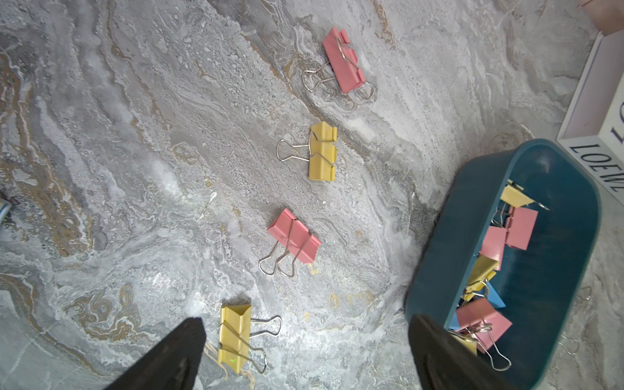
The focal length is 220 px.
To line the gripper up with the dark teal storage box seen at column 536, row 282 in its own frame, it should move 11.1in to the right and 4.6in down.
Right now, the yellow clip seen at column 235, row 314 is 5.0in from the gripper tips.
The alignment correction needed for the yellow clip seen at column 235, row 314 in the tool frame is 2.5in to the left and 3.4in down.
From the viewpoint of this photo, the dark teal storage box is 10.5in away.
